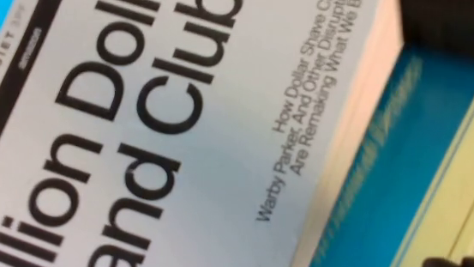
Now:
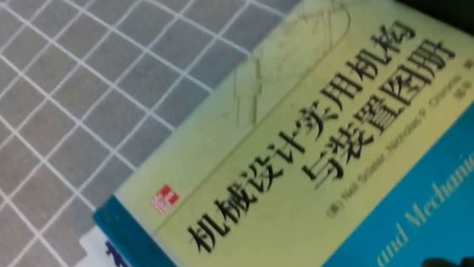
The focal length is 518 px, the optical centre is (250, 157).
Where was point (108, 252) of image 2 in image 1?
out of view
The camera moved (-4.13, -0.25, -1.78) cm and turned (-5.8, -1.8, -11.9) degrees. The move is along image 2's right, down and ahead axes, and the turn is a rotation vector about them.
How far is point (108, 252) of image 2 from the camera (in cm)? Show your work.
Match in image 1: out of view, so can't triangulate
Estimated depth ≈ 25.9 cm
